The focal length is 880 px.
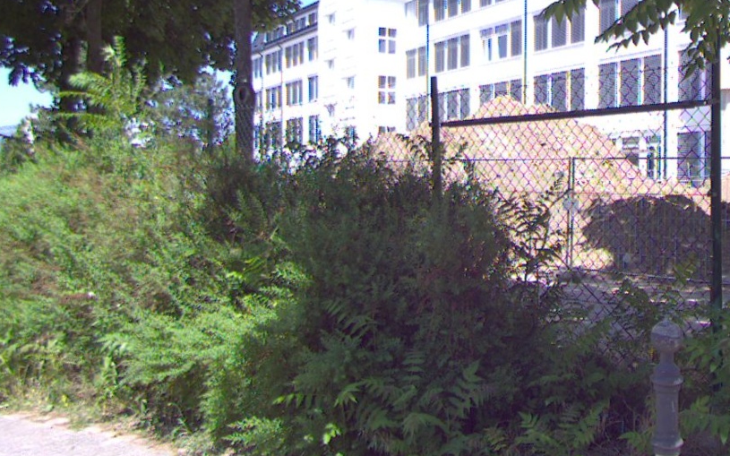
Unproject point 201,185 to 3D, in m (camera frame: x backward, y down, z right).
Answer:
(-6.09, -0.27, -1.06)

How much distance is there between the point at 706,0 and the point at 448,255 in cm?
203

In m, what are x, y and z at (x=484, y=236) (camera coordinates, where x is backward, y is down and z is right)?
(-4.92, 0.05, 0.68)

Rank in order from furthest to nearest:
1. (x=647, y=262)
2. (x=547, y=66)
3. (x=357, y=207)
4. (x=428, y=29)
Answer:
(x=428, y=29) > (x=547, y=66) > (x=647, y=262) > (x=357, y=207)

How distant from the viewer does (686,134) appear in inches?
1761

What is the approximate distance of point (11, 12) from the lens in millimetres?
13260

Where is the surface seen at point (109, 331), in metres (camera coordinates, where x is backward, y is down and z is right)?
(-5.52, 0.58, -1.48)

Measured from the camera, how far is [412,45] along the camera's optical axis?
235 ft

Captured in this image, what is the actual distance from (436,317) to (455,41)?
206ft

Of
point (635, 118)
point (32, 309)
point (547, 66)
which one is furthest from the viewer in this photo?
point (547, 66)

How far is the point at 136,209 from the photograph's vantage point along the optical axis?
242 inches

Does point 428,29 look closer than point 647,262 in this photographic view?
No

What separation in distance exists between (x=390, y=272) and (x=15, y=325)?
2930mm

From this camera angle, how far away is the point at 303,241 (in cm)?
501

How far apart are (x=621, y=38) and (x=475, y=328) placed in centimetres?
200

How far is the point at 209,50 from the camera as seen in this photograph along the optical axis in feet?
62.0

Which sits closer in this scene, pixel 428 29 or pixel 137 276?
pixel 137 276

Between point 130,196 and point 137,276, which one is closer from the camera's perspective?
point 137,276

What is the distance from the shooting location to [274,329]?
4.81 meters

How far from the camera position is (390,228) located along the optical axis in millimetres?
4996

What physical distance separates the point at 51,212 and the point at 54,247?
117 cm

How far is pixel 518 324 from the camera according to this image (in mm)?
5185

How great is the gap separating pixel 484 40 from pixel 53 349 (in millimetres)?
58121
